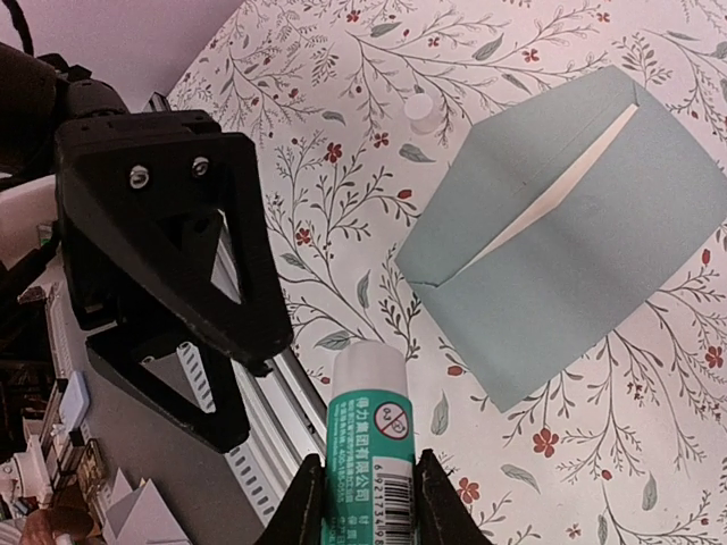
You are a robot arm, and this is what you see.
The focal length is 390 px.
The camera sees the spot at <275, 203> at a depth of 0.348 m.
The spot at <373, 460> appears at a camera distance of 0.080 m.
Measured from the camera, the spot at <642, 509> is 0.169 m away.
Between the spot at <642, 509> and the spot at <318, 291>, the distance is 0.290 m.
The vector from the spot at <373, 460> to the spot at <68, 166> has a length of 0.109 m.
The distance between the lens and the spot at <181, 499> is 0.365 m.
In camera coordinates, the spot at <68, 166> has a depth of 0.081 m.
